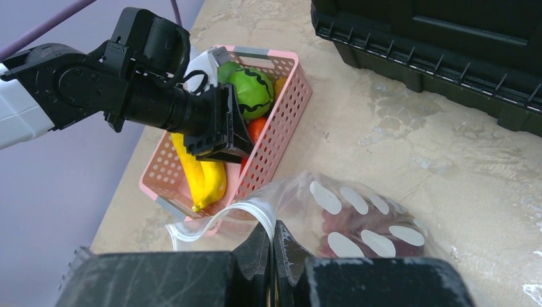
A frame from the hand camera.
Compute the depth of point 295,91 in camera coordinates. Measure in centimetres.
43.1 cm

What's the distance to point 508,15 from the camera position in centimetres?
20.3 cm

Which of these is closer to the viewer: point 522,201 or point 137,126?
point 522,201

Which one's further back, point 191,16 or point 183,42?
point 191,16

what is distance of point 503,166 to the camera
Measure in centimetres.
31.6 cm

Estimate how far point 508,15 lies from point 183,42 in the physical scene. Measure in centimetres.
29.7 cm

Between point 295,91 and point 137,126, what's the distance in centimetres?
46.4 cm

